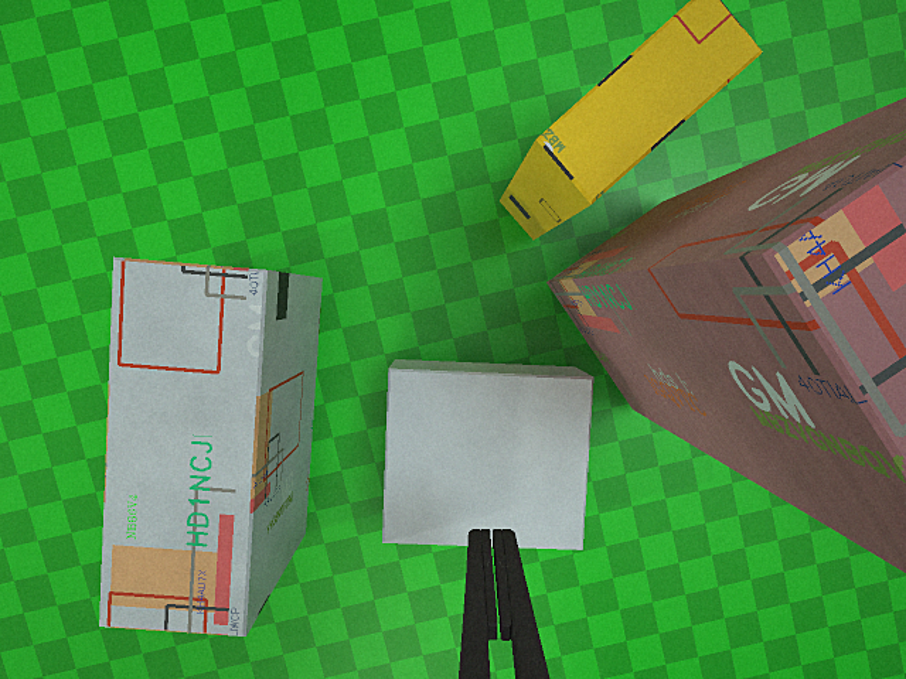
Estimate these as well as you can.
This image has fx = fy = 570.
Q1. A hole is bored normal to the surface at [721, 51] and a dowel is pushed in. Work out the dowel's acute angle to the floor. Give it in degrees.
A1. 90

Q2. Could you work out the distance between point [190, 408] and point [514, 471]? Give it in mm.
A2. 105

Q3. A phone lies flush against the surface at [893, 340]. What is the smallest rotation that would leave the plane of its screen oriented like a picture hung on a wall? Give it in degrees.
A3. 90

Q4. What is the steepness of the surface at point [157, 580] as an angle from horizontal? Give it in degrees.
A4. 0

